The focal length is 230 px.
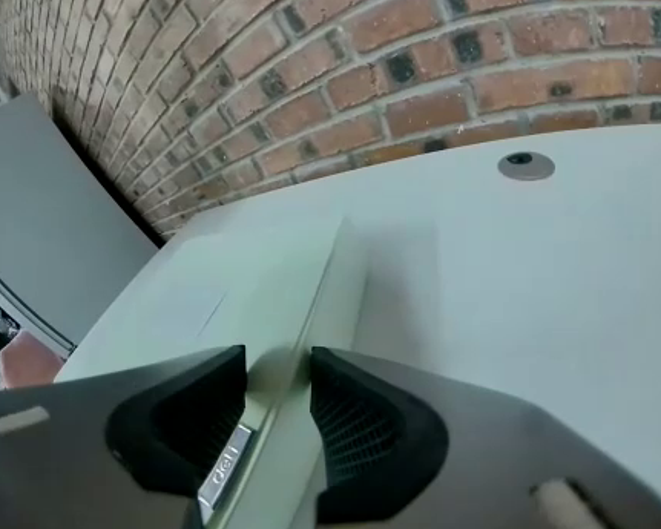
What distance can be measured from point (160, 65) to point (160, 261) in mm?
436

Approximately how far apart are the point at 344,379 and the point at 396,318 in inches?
3.67

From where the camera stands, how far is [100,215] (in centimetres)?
56.1

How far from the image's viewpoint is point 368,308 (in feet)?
0.59

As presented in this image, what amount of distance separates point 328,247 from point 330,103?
0.26 meters

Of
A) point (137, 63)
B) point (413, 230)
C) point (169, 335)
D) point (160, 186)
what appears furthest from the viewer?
point (160, 186)

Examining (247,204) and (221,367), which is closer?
(221,367)

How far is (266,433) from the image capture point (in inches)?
3.52

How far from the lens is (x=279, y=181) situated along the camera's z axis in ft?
1.40

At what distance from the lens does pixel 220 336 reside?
0.396ft

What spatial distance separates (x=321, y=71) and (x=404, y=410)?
0.35 metres

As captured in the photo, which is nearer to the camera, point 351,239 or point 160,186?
point 351,239

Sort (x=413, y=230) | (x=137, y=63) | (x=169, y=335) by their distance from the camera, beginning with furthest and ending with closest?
(x=137, y=63) > (x=413, y=230) > (x=169, y=335)

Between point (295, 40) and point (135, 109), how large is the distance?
449 millimetres

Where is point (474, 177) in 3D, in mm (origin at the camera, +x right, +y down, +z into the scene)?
(155, -87, 223)

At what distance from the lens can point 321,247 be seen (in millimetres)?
136

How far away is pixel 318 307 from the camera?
4.76 inches

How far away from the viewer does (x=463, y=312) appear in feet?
0.48

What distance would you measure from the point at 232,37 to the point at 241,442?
445mm

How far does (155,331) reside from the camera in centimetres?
13.3

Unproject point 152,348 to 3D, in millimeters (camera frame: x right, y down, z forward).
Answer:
(-118, 62, 127)

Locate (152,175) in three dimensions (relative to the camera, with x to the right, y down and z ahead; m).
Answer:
(-0.529, -0.263, 0.534)

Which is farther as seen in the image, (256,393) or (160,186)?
(160,186)
